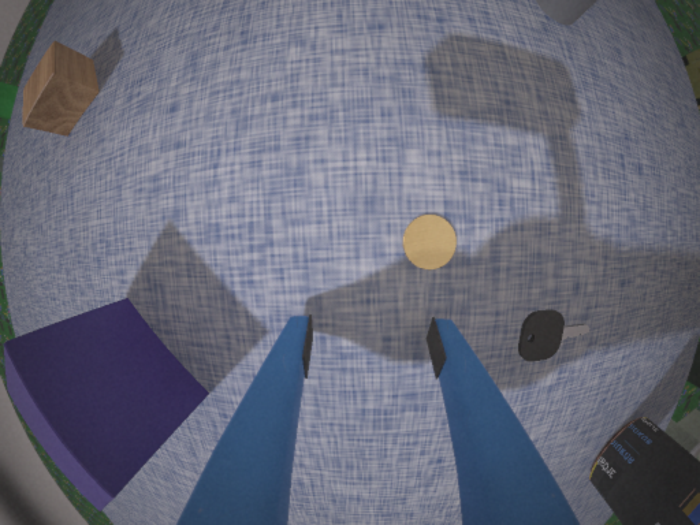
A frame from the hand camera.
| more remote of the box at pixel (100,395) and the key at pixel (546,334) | key |
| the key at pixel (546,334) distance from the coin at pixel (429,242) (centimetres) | 7.1 |
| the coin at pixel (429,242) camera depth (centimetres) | 10.3 |
